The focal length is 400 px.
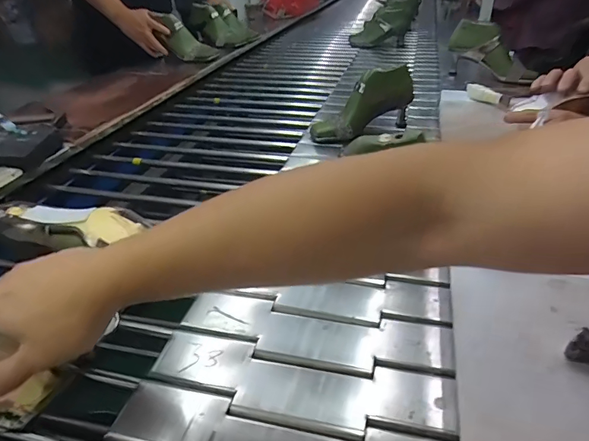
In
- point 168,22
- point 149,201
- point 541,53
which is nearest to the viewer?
point 149,201

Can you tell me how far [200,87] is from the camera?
1.26 m

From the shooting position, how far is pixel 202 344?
441 mm

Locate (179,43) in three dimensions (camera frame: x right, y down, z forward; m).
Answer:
(-0.376, -0.587, 1.366)

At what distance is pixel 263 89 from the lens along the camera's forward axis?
121.0 cm

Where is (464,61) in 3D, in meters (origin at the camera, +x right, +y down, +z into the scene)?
(0.459, -0.430, 1.049)

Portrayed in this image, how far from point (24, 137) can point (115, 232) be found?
0.37m

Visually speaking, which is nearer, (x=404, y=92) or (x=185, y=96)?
(x=404, y=92)

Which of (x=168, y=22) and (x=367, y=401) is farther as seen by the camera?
(x=168, y=22)

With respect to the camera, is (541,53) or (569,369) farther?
(541,53)

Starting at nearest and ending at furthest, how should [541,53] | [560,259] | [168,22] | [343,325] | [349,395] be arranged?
1. [560,259]
2. [349,395]
3. [343,325]
4. [168,22]
5. [541,53]

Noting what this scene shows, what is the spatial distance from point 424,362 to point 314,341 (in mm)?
116

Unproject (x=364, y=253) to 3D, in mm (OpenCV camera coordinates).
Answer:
(46, 21, 258)

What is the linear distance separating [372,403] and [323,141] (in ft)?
1.95

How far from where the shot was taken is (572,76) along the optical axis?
617 millimetres

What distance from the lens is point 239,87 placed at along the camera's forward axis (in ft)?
4.18

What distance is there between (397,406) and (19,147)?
757 mm

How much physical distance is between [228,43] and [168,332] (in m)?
1.37

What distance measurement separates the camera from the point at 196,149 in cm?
85.5

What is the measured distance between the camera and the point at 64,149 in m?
0.80

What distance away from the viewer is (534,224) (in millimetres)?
217

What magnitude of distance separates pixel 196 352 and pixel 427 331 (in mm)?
249

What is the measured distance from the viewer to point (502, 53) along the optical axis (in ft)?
3.29
